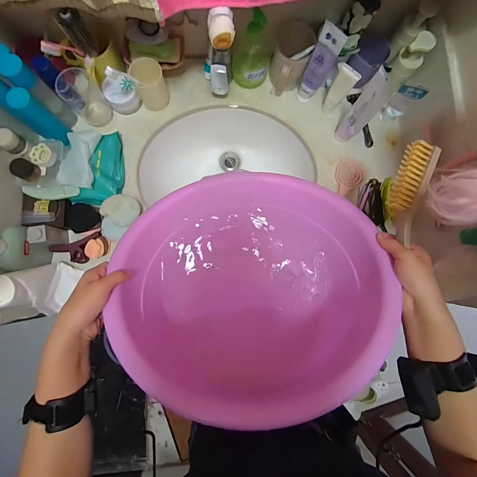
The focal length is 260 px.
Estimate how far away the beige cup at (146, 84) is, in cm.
57.8
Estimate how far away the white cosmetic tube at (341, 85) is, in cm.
59.2
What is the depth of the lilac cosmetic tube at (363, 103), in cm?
54.6
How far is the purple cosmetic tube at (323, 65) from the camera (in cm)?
57.1
